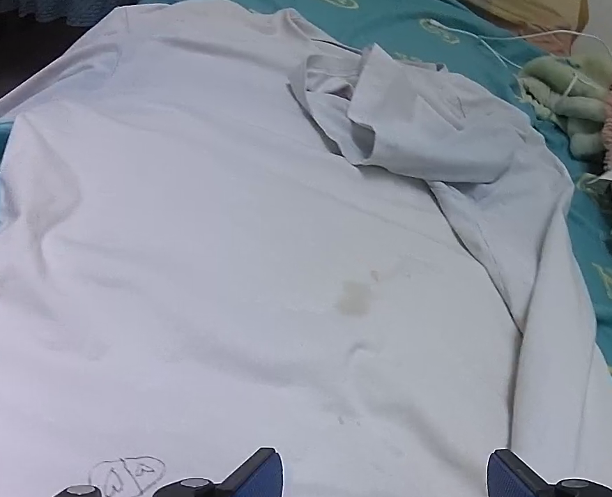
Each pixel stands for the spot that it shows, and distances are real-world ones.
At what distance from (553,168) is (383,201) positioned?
0.215m

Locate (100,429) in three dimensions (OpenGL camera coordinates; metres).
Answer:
(-0.086, -0.069, -0.192)

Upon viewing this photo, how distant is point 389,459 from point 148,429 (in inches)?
4.41

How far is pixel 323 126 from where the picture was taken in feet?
1.288

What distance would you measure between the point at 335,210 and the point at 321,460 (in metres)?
0.170

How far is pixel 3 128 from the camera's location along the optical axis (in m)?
0.294

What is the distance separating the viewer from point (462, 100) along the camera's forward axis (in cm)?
49.1

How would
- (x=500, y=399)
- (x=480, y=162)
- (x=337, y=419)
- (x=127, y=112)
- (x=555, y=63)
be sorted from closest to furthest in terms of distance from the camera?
1. (x=337, y=419)
2. (x=500, y=399)
3. (x=127, y=112)
4. (x=480, y=162)
5. (x=555, y=63)

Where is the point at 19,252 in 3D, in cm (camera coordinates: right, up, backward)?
(-13.5, 0.3, -21.8)

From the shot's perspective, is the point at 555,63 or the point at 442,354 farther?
the point at 555,63

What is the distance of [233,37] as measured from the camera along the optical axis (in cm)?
44.7

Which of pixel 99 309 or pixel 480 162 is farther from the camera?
pixel 480 162

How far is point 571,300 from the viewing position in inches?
12.49

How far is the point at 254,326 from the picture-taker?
252 mm

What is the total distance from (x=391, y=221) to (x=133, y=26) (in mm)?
297

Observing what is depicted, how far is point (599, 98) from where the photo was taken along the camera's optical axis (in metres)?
0.665

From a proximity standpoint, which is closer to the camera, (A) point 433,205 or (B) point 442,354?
(B) point 442,354

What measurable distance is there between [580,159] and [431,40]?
284 millimetres

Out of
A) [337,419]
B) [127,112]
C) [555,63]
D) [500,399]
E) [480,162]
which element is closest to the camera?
[337,419]

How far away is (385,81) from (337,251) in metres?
0.201

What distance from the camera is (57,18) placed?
2.892ft

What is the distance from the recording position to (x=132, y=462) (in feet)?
0.615

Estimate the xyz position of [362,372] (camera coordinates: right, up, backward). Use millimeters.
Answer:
(28, -61, -252)
